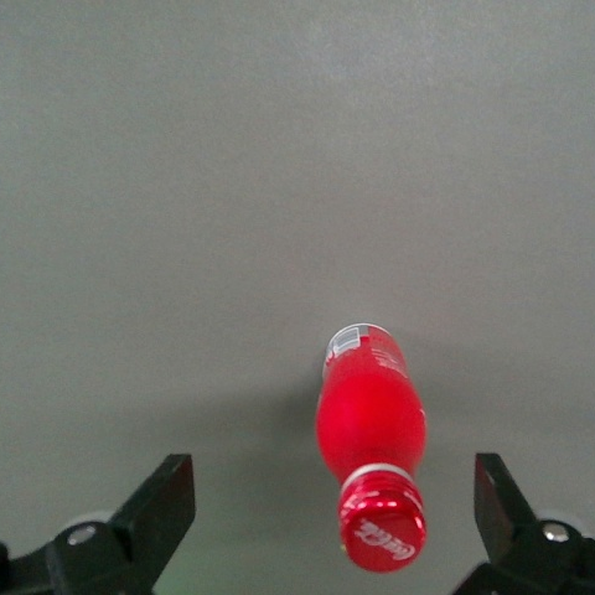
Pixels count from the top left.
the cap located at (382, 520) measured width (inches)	1
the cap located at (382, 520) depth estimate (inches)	5
